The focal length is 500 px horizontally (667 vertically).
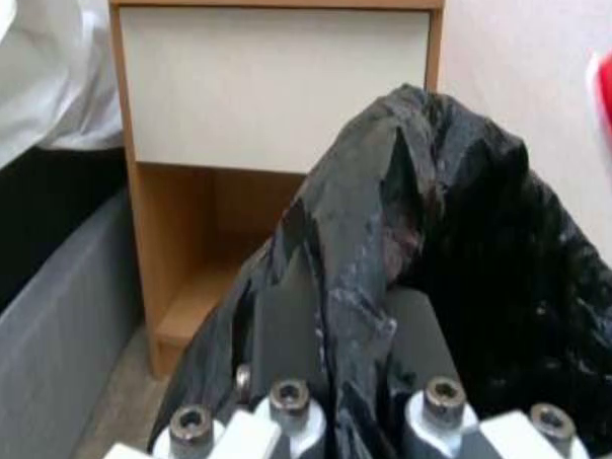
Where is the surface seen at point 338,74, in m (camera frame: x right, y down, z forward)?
(0.038, -0.134, 0.587)

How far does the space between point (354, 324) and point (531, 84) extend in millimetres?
884

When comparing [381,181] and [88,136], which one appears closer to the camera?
[381,181]

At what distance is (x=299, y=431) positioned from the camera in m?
0.087

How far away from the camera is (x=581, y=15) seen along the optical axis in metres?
0.833

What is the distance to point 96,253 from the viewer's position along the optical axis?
0.719 meters

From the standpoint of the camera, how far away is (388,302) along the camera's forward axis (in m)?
0.115

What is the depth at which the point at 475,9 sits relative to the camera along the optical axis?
858mm

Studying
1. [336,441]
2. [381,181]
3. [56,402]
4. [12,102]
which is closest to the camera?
[336,441]

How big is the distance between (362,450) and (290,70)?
0.536m

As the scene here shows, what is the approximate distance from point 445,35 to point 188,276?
54.9cm

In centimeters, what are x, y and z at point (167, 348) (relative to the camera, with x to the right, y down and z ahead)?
(-22.3, 14.3, 77.8)

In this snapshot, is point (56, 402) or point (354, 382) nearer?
point (354, 382)

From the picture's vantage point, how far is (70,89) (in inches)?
20.26

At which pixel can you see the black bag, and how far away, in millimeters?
(371, 323), 106 millimeters

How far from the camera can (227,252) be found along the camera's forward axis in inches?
37.79

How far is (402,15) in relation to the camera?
55.6 centimetres

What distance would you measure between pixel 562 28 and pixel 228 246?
0.653 meters
